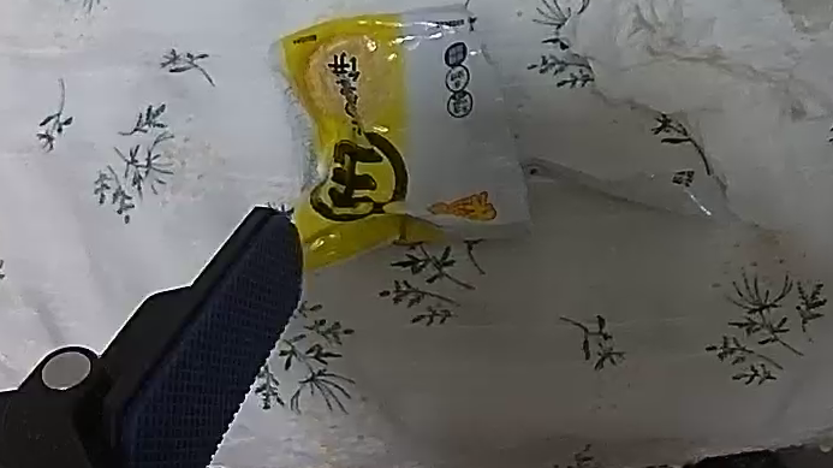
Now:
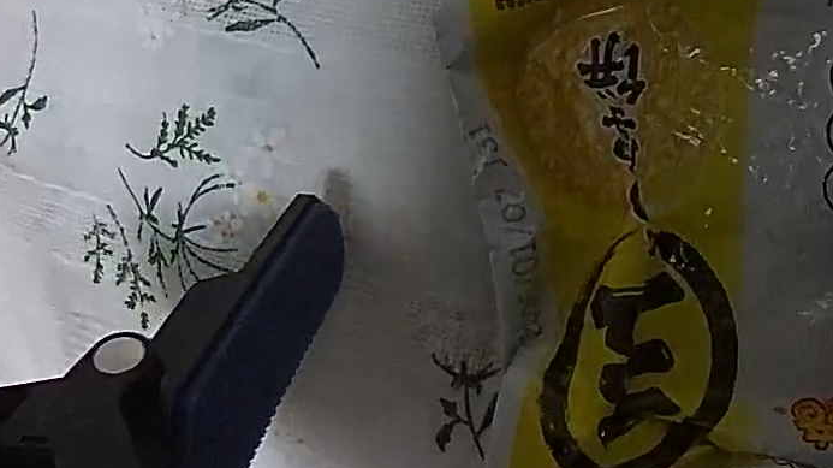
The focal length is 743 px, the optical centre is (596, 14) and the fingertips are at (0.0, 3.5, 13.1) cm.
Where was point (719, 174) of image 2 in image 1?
[394, 101]
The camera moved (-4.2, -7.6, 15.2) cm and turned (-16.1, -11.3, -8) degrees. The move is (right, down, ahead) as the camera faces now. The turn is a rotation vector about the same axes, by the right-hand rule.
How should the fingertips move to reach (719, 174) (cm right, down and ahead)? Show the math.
In image 1: (394, 101)
Lens distortion: small
With the camera's turn undone = (394, 101) rotated by (16.1, 11.3, 8) degrees = (549, -127)
Disparity in y = -127 - 174 = -301 px
Pixels from centre = -127 - 14 = -141 px
Depth = (focal length * move down - pixels from centre * move ahead) / disparity = (743 * (-7.6) - (-141) * 15.2) / (-301) = (-5646.8 - (-2143.2)) / (-301) = -3503.6 / (-301) = 11.6 cm
Right of the camera = (x - centre x) * depth / focal length = (719 - 596) * 11.6 / 743 = 1.9 cm
Down from the camera = (y - centre y) * depth / focal length = (174 - 14) * 11.6 / 743 = 2.5 cm
Offset = (right, down, depth) - fingertips = (1.9, 2.5, 11.6) - (0.0, 3.5, 13.1) = (1.9, -1.0, -1.5) cm
Is that point where the fingertips would close? maybe
